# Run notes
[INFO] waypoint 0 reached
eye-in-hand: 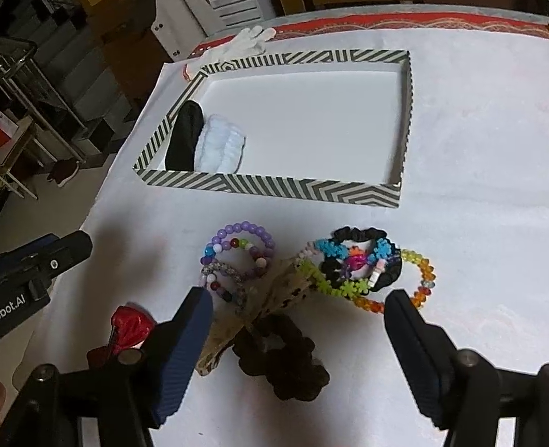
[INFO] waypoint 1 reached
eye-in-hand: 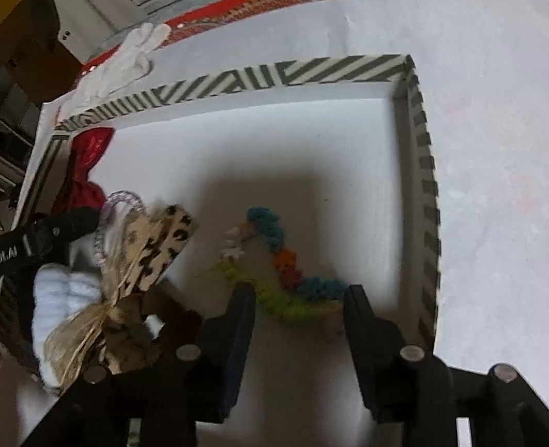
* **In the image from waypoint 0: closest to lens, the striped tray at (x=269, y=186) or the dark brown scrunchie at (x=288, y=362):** the dark brown scrunchie
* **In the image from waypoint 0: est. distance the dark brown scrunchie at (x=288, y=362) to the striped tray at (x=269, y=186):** 6.6 inches
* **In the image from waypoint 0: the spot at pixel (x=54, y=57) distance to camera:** 81.9 inches
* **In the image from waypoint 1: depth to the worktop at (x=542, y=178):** 5.2 inches
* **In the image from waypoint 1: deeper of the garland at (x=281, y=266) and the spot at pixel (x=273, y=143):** the spot at pixel (x=273, y=143)
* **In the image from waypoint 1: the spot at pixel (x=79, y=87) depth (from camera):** 13.2 inches
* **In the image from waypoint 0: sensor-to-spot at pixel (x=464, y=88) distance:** 12.9 inches
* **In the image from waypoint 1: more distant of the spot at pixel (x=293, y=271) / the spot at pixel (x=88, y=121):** the spot at pixel (x=88, y=121)
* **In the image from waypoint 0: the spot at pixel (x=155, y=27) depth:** 35.7 inches
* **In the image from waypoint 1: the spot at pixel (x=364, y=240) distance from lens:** 6.1 inches
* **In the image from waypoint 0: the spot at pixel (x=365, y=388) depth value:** 8.3 inches
